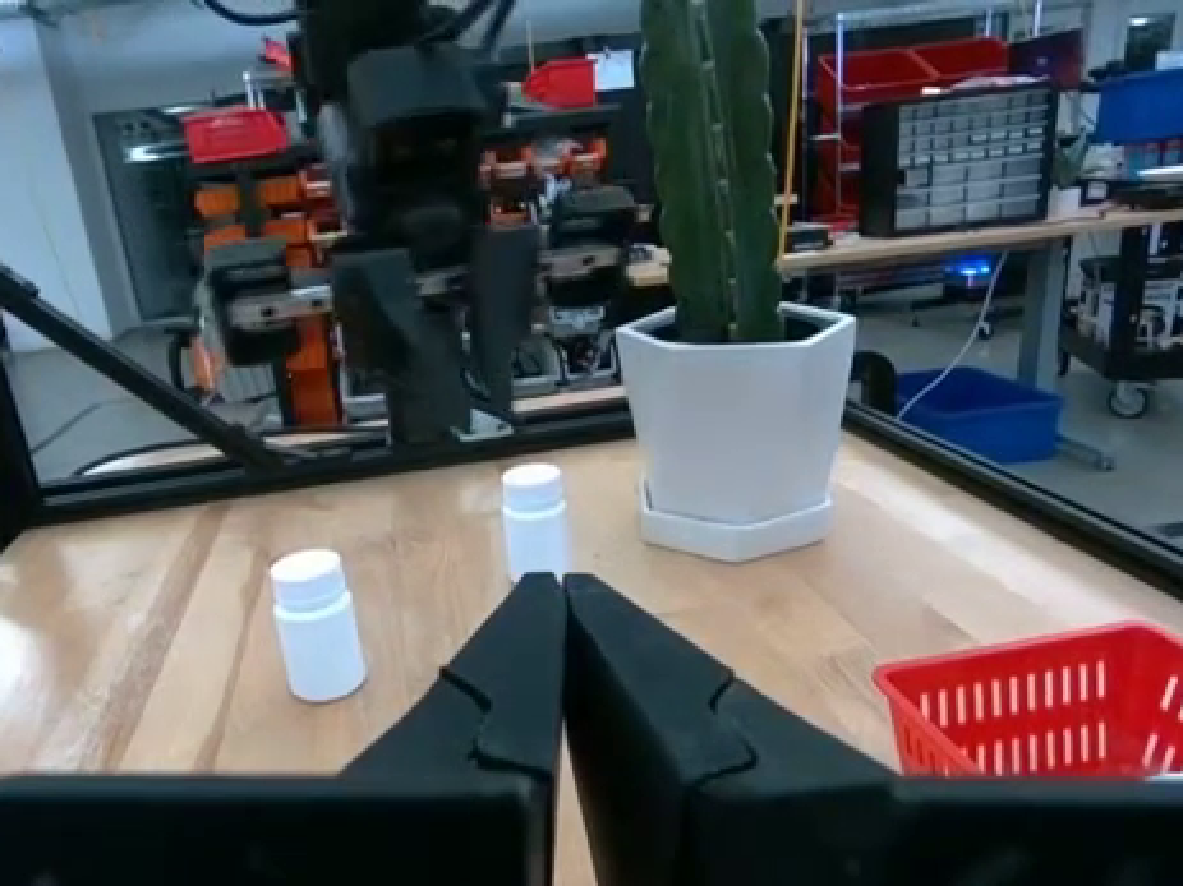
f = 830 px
**How far should the jaws open to grab the bottle @ <312, 611>?**
37 millimeters

**How big is the bottle @ <312, 611> along its longest side?**
78 millimeters

**Compute the norm of the vector from the bottle @ <312, 611> to the basket @ <1102, 703>.**
333 millimeters

